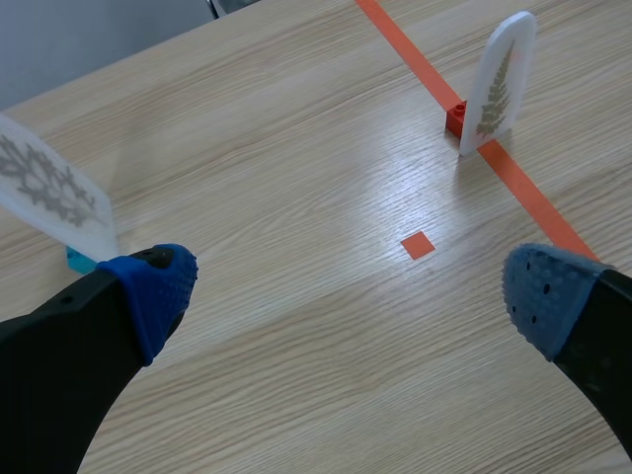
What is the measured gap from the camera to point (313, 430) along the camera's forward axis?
0.272 metres

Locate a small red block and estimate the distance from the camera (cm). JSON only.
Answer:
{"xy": [455, 118], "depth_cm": 33.9}

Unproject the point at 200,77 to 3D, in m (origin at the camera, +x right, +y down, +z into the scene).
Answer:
(-0.135, -0.191, 0.439)

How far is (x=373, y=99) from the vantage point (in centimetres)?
38.2

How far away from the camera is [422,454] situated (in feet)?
0.836

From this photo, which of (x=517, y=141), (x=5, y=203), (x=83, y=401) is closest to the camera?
(x=83, y=401)

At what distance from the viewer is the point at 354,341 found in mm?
292

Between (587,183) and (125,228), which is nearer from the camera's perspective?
(587,183)

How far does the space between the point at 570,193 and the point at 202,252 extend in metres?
0.311

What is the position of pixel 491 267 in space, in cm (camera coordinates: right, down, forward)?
(13.2, 1.7, 29.6)

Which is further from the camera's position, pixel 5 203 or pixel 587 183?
pixel 587 183

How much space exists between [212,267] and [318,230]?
97mm

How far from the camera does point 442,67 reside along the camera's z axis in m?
0.383

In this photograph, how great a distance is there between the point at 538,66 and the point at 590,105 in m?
0.061

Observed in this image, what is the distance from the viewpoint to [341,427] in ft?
0.886

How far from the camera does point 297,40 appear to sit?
0.435m

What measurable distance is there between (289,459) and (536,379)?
0.583 feet

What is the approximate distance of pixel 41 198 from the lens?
0.269 metres
